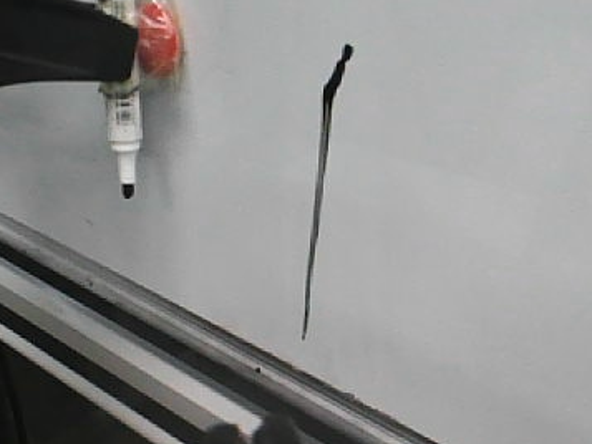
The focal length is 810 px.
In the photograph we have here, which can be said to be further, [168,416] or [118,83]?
[168,416]

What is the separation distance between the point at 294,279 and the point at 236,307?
0.149ft

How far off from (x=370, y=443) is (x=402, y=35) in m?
0.173

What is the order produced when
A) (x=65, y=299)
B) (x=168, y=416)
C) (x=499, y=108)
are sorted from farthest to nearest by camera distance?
(x=65, y=299), (x=168, y=416), (x=499, y=108)

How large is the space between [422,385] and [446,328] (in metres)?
0.031

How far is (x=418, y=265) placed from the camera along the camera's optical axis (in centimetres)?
29.6

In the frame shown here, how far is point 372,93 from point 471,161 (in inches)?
1.66

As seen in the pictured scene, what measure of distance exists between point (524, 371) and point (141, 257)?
0.206 metres

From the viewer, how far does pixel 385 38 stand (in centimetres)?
27.1

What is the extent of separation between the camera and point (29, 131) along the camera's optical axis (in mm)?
437

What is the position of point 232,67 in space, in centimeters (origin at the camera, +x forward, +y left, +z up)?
(32.0, 2.5, 6.0)

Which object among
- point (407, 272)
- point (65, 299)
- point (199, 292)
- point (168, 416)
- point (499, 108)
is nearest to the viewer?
point (499, 108)

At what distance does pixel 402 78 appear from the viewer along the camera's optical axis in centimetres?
27.2

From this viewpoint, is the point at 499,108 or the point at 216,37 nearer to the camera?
the point at 499,108

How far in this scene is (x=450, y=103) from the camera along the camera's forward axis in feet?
0.866

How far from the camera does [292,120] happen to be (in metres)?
0.310

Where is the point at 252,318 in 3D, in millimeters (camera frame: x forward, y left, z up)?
(370, 20, -45)

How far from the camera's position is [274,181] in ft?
1.076

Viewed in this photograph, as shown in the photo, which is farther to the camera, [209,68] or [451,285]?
[209,68]

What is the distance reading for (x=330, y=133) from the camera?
0.300 meters

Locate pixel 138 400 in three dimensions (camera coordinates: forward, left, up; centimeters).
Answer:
(48.7, 9.6, -10.9)

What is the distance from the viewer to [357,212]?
306mm

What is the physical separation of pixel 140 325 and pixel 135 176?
10.3 centimetres
